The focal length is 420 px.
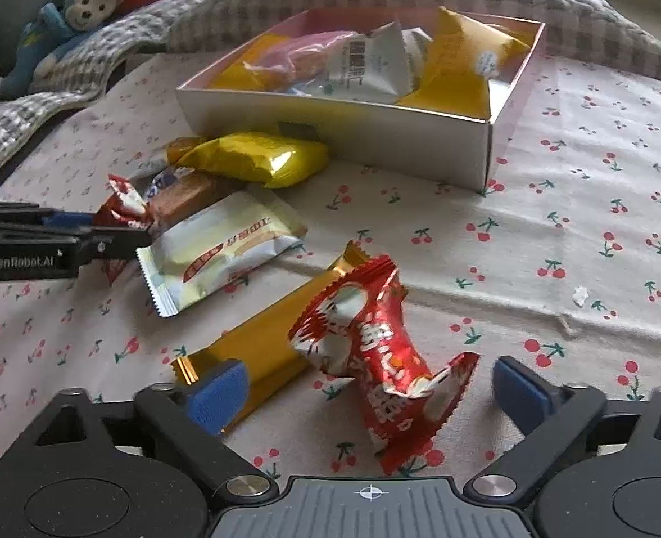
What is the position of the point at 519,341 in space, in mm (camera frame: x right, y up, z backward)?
(79, -31, -163)

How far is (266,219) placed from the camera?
228 millimetres

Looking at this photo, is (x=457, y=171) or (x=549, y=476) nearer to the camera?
(x=549, y=476)

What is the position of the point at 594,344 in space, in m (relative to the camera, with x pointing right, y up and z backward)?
(0.112, -0.033, -0.152)

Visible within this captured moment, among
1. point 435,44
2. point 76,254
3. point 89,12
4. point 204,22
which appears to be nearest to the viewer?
point 76,254

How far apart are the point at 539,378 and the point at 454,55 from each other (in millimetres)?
205

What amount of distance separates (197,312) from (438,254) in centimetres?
12.6

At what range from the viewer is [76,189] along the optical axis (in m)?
0.35

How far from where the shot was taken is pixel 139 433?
0.08m

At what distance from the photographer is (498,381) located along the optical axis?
0.12 m

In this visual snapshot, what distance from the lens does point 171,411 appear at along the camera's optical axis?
0.265 feet

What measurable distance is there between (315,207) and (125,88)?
42.1 cm

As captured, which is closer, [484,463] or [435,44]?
[484,463]

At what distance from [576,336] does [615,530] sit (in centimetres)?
13.7

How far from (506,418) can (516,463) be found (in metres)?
0.09

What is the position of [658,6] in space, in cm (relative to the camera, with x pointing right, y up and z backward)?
(158.1, 131.1, -127.8)

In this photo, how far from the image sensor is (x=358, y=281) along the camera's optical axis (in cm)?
12.7

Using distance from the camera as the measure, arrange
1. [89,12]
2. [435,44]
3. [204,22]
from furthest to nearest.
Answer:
[89,12] → [204,22] → [435,44]

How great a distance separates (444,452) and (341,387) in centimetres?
5.0

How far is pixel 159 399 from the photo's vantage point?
8.5cm

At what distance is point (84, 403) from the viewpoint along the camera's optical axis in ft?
0.27

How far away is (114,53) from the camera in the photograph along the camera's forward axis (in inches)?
19.07

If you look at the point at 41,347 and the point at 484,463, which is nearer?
the point at 484,463
